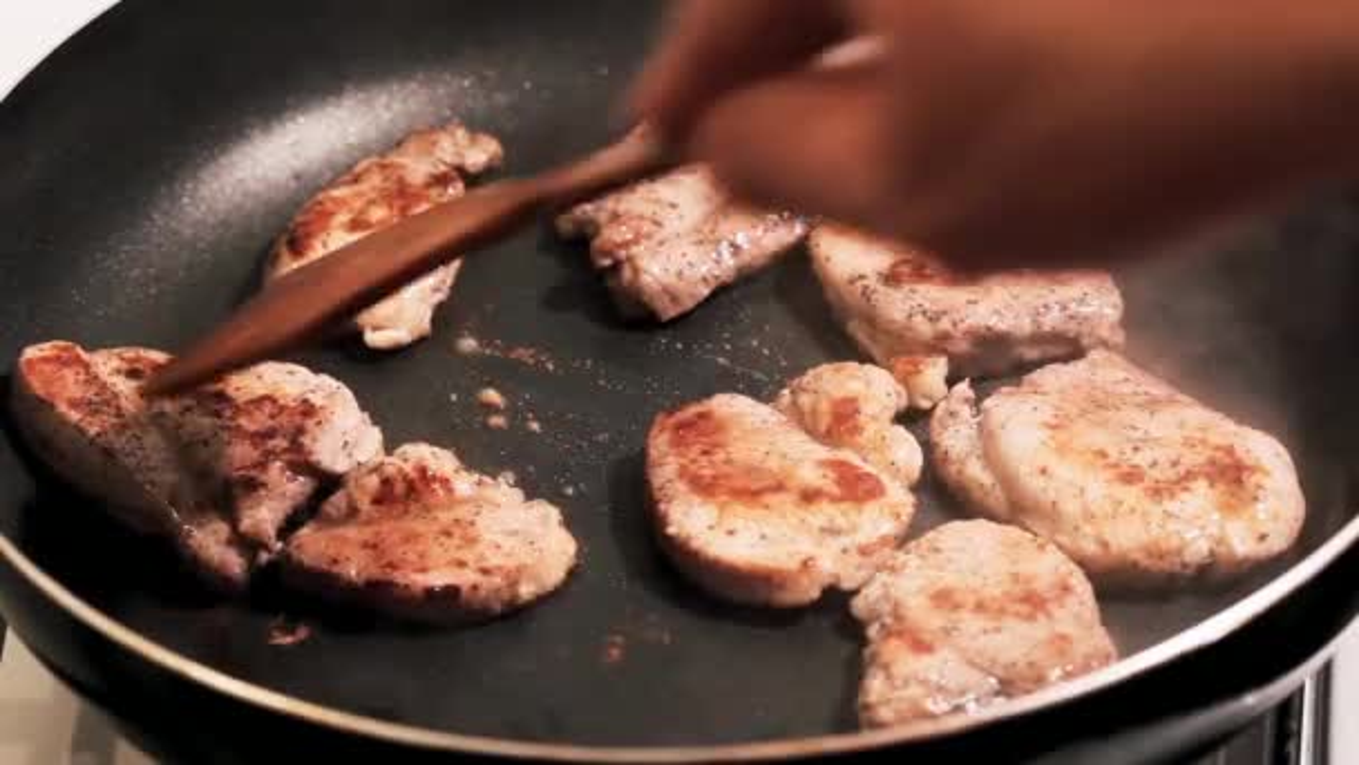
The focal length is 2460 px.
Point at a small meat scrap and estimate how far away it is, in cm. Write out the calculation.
Location: (678, 240)
Edges: (564, 235), (805, 233)
Size in the image = √((805 − 564)² + (235 − 233)²) = 241 px
Real size ≈ 7.8 cm
Depth = focal length × real size ÷ size in the image = 2460 × 7.8 ÷ 241 = 79.6 cm
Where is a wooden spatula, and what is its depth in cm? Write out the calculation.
Location: (394, 260)
Edges: (144, 390), (658, 139)
Size in the image = √((658 − 144)² + (390 − 139)²) = 572 px
Real size ≈ 14.9 cm
Depth = focal length × real size ÷ size in the image = 2460 × 14.9 ÷ 572 = 64.1 cm
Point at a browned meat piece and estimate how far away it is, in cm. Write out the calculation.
Location: (193, 446)
Edges: (14, 410), (372, 455)
Size in the image = √((372 − 14)² + (455 − 410)²) = 361 px
Real size ≈ 10.5 cm
Depth = focal length × real size ÷ size in the image = 2460 × 10.5 ÷ 361 = 71.6 cm
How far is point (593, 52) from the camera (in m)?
0.893
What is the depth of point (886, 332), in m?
0.764
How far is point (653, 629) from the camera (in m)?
0.694
